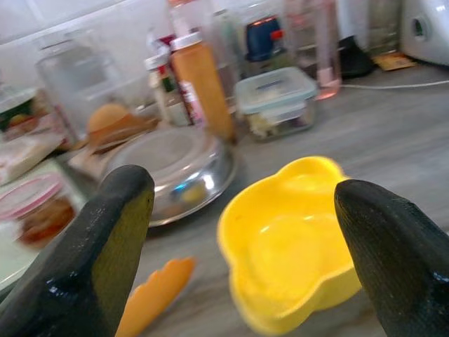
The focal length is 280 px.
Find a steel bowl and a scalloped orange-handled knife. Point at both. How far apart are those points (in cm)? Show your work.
Steel bowl: pixel (191, 165), depth: about 31.2 cm
Scalloped orange-handled knife: pixel (151, 298), depth: about 21.3 cm
Difference in the image plane: about 10.3 cm
Depth difference = 31.2 - 21.3 = 9.9 cm
Distance = sqrt(difference in the image plane^2 + depth difference^2) = sqrt(10.3^2 + 9.9^2) = 14.3 cm
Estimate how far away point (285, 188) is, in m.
0.246
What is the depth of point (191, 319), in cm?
21.3
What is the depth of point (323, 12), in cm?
44.5
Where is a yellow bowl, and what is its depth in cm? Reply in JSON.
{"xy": [284, 248], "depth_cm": 23.1}
